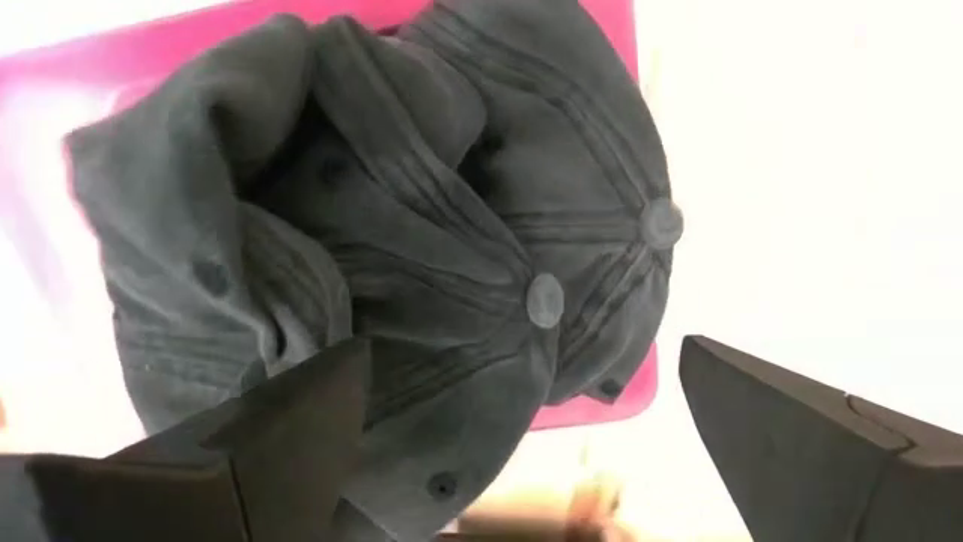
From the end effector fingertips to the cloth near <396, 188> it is 61mm.
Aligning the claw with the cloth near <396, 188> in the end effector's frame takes 35mm to the left and 32mm up.
